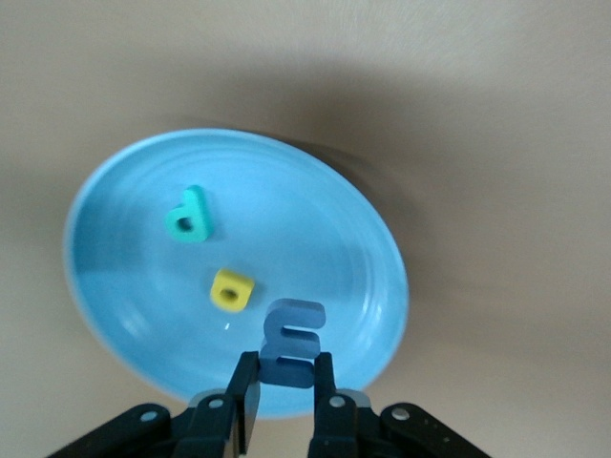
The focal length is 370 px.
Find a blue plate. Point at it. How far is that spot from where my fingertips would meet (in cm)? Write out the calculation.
Where the fingertips would meet: at (285, 372), depth ~ 16.4 cm
Blue plate: at (296, 228), depth ~ 20.8 cm
Ahead = object depth - fingertip depth = 20.8 - 16.4 = 4.4 cm
Right of the fingertips ~ 0.4 cm
Down from the fingertips ~ -6.5 cm
Total distance = sqrt(ahead**2 + right**2 + down**2) = sqrt(4.4**2 + 0.4**2 + (-6.5)**2) = 7.9 cm
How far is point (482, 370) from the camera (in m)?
0.249
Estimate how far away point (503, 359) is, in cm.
24.3
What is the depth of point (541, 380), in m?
0.247
